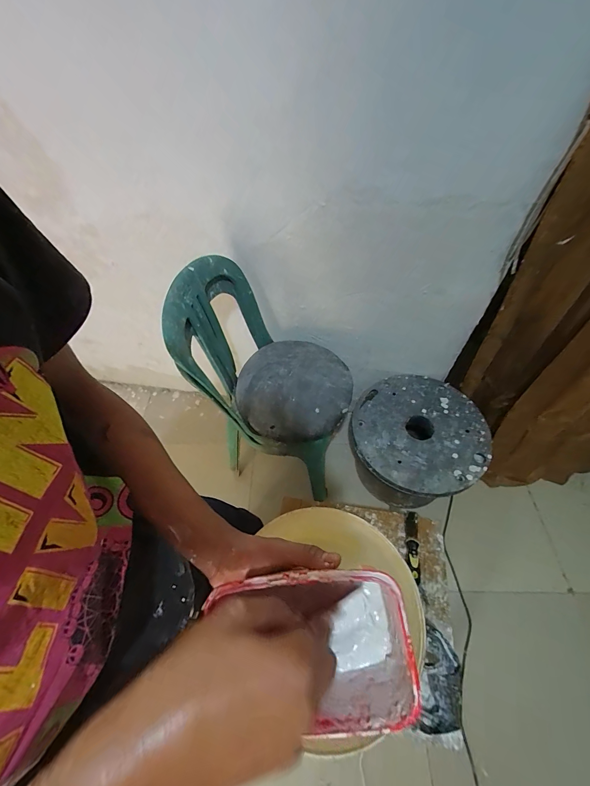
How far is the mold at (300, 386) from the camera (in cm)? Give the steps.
Edges: (234, 394), (352, 394)
True span ≈ 39.4 cm
Apparent span = 352 - 234 = 118 px
Focal length ≈ 320 px
Depth = focal length × true span / apparent span = 320 × 39.4 / 118 = 106.8 cm
